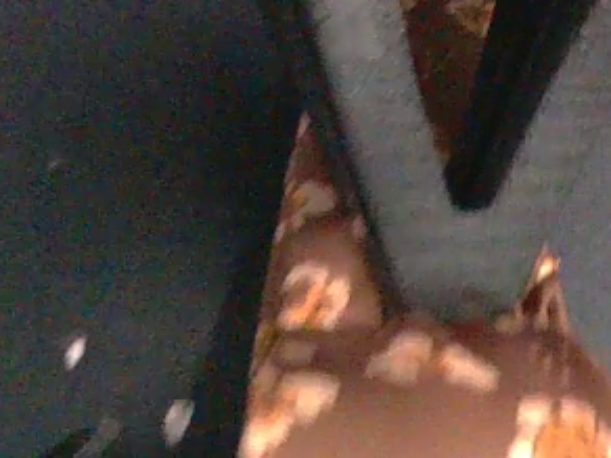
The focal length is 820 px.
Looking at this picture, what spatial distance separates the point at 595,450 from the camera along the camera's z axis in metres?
0.07

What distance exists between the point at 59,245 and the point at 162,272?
16 millimetres

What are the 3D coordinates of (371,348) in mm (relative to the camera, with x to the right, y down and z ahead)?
(7, 13, 87)

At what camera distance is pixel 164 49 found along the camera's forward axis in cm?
14.5

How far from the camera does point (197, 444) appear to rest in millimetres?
111

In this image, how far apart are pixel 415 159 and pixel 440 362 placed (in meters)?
0.03

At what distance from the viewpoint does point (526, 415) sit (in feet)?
0.25

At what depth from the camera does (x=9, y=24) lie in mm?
146

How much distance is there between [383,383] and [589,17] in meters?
0.05

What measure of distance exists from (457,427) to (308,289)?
3.2 cm

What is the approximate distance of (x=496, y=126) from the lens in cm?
10.0

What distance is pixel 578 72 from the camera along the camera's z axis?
9.2cm

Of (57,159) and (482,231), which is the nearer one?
(482,231)

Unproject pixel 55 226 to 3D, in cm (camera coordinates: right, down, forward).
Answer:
(-3.7, 0.0, 12.7)

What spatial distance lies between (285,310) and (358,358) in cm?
1.8

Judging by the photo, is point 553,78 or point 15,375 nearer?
point 553,78

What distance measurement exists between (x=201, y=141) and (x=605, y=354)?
0.233ft

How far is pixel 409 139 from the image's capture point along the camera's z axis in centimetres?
9.3

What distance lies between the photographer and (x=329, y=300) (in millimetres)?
101

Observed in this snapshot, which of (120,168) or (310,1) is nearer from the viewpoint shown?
(310,1)

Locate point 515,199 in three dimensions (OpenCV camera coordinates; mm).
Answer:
(26, -4, 98)
